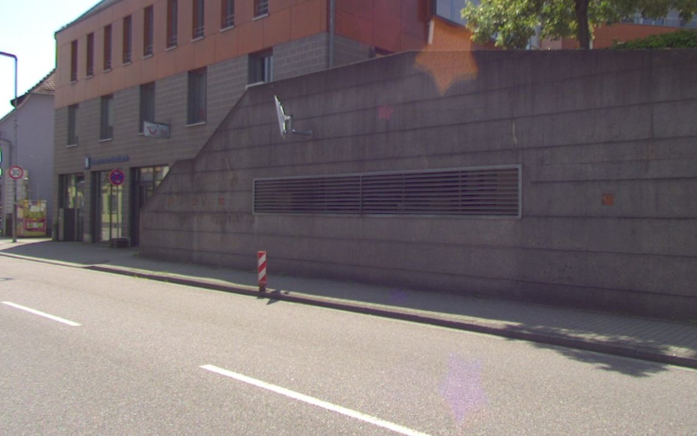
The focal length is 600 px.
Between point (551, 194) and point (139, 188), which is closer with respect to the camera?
point (551, 194)

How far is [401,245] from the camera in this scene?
35.7 feet

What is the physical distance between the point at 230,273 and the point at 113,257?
7.00 metres

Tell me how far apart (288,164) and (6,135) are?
2741 centimetres

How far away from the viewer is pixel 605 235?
8226mm

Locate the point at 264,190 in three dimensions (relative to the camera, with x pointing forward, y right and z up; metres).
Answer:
(14.23, -1.97, 0.62)

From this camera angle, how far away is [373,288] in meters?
10.9

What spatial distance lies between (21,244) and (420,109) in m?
22.8

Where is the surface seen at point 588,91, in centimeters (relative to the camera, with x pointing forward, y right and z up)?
(835, 346, 176)

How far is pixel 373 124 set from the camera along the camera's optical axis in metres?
11.4

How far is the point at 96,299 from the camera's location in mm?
10312

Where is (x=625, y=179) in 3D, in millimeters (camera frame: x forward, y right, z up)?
(8018, 3829, 507)

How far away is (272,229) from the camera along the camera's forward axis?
13.6 metres

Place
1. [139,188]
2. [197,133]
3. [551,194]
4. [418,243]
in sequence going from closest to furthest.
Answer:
1. [551,194]
2. [418,243]
3. [197,133]
4. [139,188]

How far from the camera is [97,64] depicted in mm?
25327

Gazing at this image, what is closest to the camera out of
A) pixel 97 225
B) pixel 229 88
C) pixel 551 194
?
pixel 551 194

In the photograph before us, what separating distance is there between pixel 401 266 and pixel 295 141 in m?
3.95

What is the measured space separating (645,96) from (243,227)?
9443 millimetres

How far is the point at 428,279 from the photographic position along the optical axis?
10.5 m

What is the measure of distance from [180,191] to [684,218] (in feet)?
41.6

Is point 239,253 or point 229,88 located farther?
point 229,88

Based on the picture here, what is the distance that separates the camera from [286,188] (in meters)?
13.4
